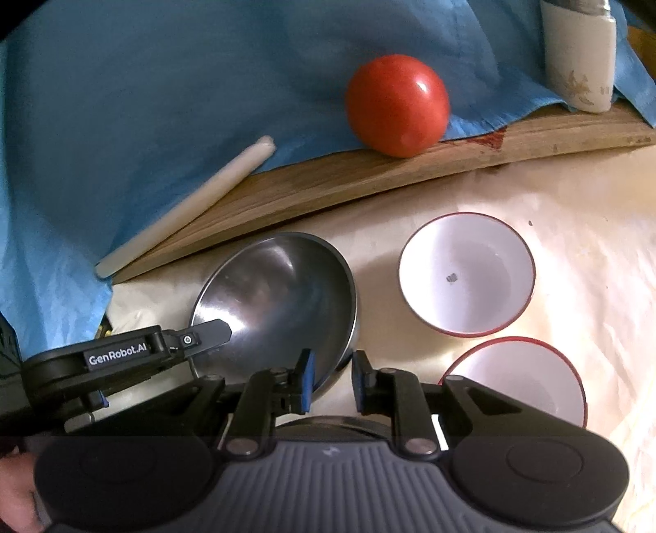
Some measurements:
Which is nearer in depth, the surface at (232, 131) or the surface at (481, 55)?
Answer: The surface at (481, 55).
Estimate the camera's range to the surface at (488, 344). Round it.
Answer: 14 cm.
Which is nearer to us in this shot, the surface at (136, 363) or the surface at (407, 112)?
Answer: The surface at (136, 363).
